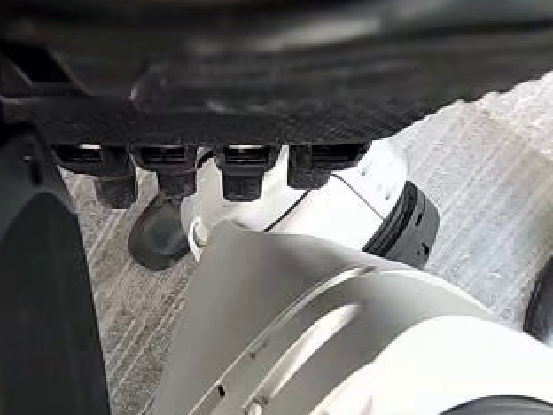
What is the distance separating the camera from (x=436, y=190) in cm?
58.9

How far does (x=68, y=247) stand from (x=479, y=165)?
0.576 metres

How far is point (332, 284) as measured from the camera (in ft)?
0.463

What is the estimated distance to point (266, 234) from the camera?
0.195 metres

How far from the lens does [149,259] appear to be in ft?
1.886

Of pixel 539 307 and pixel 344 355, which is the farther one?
pixel 539 307

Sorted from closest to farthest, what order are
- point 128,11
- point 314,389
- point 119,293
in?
1. point 128,11
2. point 314,389
3. point 119,293

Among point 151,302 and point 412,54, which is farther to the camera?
point 151,302

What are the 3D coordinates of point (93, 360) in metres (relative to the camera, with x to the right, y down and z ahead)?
(-0.022, 0.018, 0.061)

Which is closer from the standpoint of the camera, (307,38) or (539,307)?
(307,38)

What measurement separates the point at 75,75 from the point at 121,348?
0.585 meters

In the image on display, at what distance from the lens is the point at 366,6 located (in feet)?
0.170

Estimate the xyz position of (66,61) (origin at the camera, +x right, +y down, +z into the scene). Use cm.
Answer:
(-2.1, -1.5, 5.4)

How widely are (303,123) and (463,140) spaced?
0.536 metres

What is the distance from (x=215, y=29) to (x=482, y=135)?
575 millimetres

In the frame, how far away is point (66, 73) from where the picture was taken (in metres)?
0.062

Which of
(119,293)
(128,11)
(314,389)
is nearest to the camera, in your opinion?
(128,11)

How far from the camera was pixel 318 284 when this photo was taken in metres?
0.147

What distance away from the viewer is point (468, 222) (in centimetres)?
59.6

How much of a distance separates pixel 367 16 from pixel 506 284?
612 millimetres

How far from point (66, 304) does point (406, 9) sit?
0.146ft

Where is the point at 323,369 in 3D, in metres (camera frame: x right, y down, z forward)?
(0.010, 0.033, 0.106)

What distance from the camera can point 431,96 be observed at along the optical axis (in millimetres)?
69
